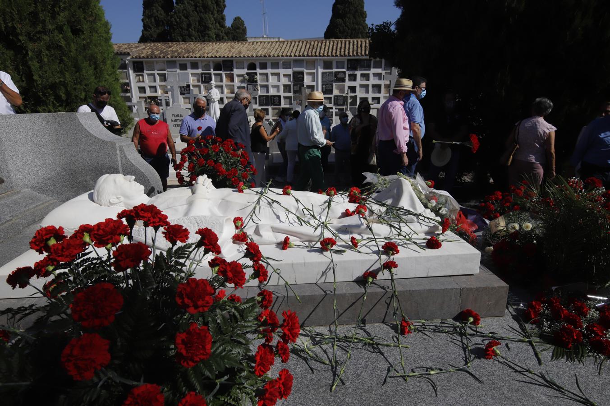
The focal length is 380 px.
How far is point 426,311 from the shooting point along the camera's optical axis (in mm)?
2408

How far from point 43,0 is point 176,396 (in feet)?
19.2

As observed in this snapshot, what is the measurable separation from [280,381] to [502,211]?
304 cm

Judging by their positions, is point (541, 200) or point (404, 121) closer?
point (541, 200)

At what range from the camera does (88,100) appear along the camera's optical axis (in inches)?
262

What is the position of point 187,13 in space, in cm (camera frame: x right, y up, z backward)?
(-802, 1289, -2562)

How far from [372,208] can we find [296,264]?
0.96 m

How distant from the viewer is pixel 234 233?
2.56 meters

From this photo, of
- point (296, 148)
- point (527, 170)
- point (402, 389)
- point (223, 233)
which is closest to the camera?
point (402, 389)

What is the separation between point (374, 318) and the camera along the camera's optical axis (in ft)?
7.89

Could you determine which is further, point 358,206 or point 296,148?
point 296,148

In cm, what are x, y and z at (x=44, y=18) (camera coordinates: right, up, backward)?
(-353, 250, -510)

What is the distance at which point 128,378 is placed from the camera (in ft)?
4.05

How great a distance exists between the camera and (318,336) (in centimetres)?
228

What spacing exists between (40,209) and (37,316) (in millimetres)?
1329

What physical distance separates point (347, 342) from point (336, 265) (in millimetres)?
460

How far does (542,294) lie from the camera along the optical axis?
2.52 metres

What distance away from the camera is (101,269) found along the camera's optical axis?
4.64 feet

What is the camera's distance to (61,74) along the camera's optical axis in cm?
596

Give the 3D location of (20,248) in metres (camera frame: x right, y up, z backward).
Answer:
(-1.96, -0.31, -2.60)

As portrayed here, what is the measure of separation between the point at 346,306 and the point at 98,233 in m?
1.53

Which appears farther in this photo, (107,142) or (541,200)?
(107,142)

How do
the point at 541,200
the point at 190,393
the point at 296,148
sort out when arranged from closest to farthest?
1. the point at 190,393
2. the point at 541,200
3. the point at 296,148
